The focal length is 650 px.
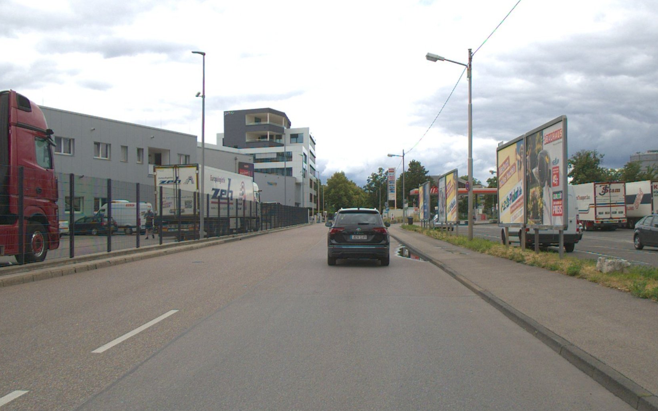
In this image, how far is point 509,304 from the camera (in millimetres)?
10216

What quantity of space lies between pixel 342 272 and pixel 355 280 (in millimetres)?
1934

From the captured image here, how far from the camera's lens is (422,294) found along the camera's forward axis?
39.6 ft

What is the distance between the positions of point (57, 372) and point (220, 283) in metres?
7.71

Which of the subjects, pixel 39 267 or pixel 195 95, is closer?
pixel 39 267

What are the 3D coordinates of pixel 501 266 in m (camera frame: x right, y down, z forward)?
(4.46, 1.50, 16.64)

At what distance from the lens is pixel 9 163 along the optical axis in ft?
47.6

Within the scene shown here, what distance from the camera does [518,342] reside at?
7.77m

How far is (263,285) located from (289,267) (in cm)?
447

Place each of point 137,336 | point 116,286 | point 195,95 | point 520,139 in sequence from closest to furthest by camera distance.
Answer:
point 137,336 → point 116,286 → point 520,139 → point 195,95

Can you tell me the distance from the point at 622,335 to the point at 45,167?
1381 centimetres

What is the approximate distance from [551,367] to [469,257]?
44.8 feet

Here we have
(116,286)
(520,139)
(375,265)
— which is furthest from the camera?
(520,139)

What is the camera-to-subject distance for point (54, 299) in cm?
1106

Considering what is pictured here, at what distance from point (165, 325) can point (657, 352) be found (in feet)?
19.7

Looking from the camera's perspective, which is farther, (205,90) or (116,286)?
(205,90)

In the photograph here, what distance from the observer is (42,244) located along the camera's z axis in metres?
15.8

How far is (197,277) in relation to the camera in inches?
592

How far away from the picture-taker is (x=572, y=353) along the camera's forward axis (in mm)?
6966

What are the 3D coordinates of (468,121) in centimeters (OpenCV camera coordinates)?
(628, -360, 2897)

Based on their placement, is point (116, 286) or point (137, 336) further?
point (116, 286)

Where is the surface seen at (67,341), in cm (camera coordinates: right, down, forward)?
(-308, 152, 761)

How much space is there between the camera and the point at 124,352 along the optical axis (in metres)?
7.03
